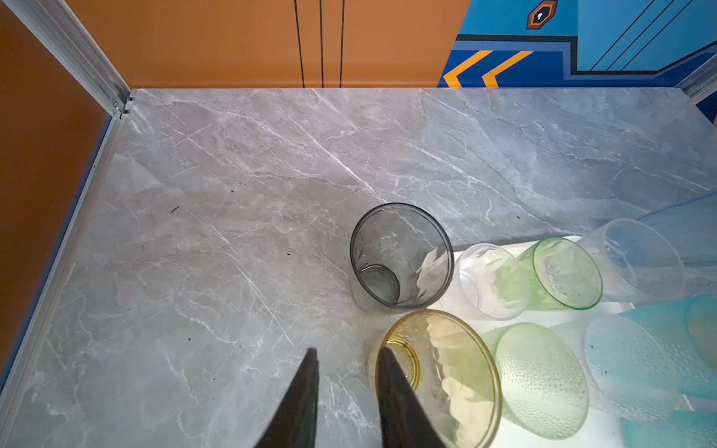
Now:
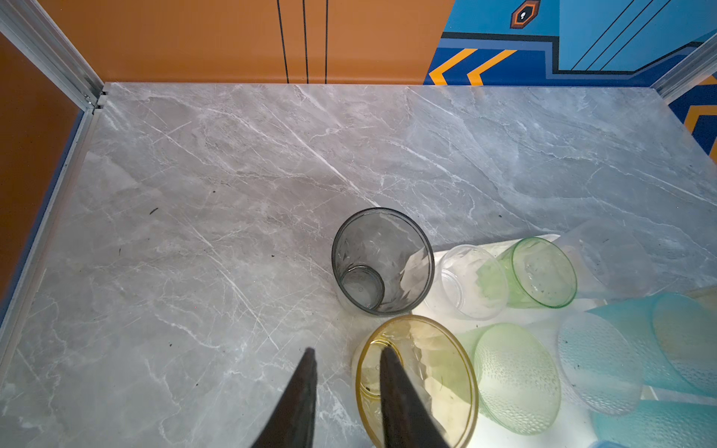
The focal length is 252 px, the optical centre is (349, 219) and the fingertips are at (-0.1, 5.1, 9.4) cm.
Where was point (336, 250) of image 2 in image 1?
[353, 245]
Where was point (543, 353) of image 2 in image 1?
[569, 355]
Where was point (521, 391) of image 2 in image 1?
[545, 396]
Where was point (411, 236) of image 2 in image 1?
[427, 236]
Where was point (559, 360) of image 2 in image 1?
[586, 364]
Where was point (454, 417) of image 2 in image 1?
[476, 416]
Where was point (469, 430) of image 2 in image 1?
[493, 428]
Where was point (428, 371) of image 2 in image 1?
[445, 370]
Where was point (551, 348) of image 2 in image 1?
[576, 350]
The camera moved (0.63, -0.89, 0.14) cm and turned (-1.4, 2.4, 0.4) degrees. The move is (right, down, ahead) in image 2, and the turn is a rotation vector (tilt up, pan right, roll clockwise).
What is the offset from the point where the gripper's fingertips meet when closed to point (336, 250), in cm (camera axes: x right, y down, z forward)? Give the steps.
Match in image 1: (353, 245)
Lens distortion: small
With the camera's turn undone = (353, 245) rotated by (1.4, -2.4, -0.4) degrees = (343, 239)
Shift in y = 239 - 250 = -11 px
Pixels from centre = 239 - 219 = 20 px
Depth = (focal length * move down - pixels from centre * move ahead) / shift = (252 * (-0.89) - 20 * 0.14) / (-11) = (-224.28 - 2.8) / (-11) = -227.08 / (-11) = 20.6 cm
Right of the camera = (x - centre x) * depth / focal length = (336 - 349) * 20.6 / 252 = -1.1 cm
Down from the camera = (y - centre y) * depth / focal length = (250 - 219) * 20.6 / 252 = 2.5 cm
From the fingertips = (right, down, depth) - fingertips = (-1.1, 2.5, 20.6) - (-0.1, 5.1, 9.4) = (-1.0, -2.6, 11.2) cm
Is that point where the fingertips would close? no
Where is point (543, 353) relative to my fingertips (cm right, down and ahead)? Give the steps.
Match in image 1: (569, 355)
Lens distortion: small, but non-square pixels can throw off triangulation
Depth by eye ~ 21.9 cm
Right of the camera ~ 16.9 cm
Down from the camera ~ 10.9 cm
From the fingertips = (right, down, depth) - fingertips = (16.9, 10.9, 21.9) - (-0.1, 5.1, 9.4) = (17.0, 5.8, 12.5) cm
Is that point where the fingertips would close? no
